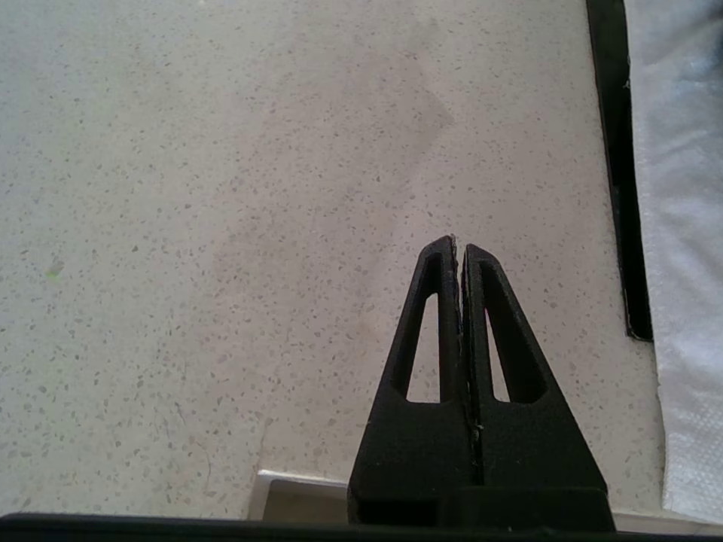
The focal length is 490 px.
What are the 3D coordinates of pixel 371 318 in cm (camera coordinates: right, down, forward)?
(0.7, 3.1, 32.1)

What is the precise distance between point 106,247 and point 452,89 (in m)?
0.302

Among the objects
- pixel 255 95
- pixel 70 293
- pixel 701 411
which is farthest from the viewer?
pixel 255 95

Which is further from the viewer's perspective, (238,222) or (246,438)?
(238,222)

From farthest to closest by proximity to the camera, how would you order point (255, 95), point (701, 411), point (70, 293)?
point (255, 95) > point (70, 293) > point (701, 411)

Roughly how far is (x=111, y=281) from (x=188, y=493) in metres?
0.152

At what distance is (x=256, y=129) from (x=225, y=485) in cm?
26.9

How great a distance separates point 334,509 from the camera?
268 millimetres

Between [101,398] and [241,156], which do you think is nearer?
[101,398]

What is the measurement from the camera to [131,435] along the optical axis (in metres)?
0.295

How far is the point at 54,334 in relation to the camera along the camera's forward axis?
0.329m

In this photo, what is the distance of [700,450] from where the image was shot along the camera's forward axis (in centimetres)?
26.8

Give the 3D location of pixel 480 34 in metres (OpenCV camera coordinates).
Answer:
(0.115, -0.229, 0.468)

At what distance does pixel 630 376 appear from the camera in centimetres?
29.2

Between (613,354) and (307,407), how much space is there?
19.5 centimetres

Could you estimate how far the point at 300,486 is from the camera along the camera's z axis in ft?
0.902

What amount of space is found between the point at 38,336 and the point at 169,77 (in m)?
0.243

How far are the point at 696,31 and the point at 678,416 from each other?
0.351m

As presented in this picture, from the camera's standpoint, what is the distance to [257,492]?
27.5 cm

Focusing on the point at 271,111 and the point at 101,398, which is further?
the point at 271,111

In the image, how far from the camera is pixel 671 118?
1.251 feet

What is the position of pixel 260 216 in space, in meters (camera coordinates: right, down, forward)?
(-0.072, -0.040, 0.365)

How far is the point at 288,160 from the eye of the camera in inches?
15.37
